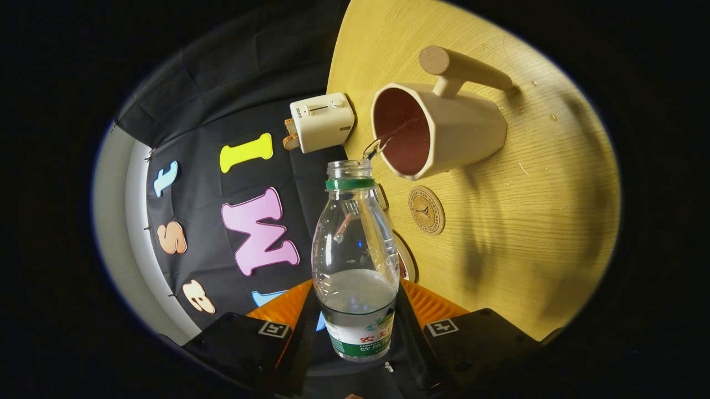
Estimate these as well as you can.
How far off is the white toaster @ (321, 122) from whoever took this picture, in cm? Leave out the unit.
38.3
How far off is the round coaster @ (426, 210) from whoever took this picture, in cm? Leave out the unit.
27.9
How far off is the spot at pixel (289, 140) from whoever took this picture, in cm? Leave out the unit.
44.9
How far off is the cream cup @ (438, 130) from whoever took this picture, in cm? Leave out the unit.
8.4
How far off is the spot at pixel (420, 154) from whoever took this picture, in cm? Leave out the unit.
14.9
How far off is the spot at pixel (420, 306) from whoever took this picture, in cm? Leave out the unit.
9.5
